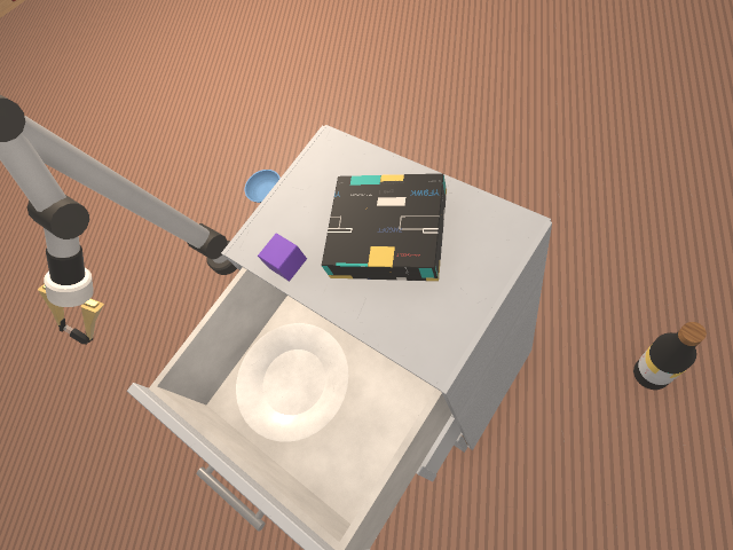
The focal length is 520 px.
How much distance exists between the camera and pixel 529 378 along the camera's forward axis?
3.161ft

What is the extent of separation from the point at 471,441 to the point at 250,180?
0.821m

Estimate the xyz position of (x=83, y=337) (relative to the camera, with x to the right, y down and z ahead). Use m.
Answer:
(-0.531, 0.117, 0.968)

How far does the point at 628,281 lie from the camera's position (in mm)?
995

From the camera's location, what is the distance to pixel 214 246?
44.61 inches

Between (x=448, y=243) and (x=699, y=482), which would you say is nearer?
(x=448, y=243)

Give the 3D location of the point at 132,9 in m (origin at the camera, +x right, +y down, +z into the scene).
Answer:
(-0.809, -0.916, 1.783)

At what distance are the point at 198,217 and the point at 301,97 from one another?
0.429m

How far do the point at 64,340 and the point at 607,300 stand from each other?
1231 mm

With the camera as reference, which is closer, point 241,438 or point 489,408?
point 241,438

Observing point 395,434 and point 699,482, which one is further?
point 699,482

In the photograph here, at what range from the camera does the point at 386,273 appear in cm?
55.9

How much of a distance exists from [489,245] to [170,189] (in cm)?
107.2

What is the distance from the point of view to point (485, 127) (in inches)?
48.22

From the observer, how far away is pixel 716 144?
106.8 cm

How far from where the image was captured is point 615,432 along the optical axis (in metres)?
0.893

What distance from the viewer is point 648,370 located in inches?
33.36
